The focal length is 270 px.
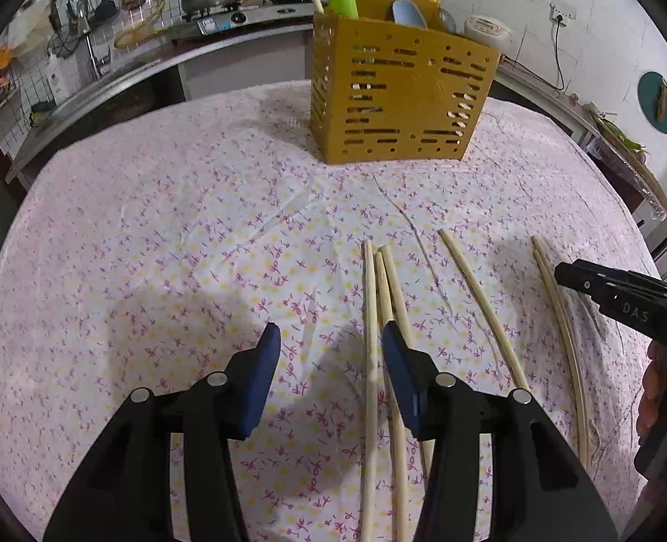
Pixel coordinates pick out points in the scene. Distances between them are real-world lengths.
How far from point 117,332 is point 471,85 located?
1.104 ft

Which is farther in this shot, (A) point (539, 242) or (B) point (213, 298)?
(A) point (539, 242)

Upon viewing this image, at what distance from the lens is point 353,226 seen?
187 mm

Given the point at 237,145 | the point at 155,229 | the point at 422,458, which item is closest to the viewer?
the point at 422,458

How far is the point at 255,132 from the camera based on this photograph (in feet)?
0.779

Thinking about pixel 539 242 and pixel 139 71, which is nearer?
pixel 539 242

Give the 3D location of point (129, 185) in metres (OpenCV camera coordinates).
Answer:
(-0.197, -0.081, 0.195)

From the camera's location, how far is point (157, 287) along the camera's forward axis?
0.493 feet

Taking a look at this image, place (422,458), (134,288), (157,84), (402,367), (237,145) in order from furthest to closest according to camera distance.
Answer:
1. (157,84)
2. (237,145)
3. (134,288)
4. (422,458)
5. (402,367)

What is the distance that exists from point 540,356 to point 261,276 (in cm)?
20.5

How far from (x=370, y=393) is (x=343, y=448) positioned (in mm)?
34

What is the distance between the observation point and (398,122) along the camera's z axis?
7.83 inches

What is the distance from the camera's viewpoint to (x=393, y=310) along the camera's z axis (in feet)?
0.522

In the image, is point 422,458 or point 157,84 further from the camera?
point 157,84

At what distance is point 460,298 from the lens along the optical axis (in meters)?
0.165

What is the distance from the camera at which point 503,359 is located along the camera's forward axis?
145mm

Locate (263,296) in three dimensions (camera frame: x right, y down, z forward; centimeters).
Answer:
(-4.2, 1.5, 15.7)

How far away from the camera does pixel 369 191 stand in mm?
207

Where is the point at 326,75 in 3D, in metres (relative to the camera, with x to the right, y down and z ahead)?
(-0.005, -0.148, 0.165)

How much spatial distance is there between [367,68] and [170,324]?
0.217 meters

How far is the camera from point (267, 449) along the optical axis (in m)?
0.114

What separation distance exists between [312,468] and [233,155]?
0.806 feet

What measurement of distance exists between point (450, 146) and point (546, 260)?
5.75 inches
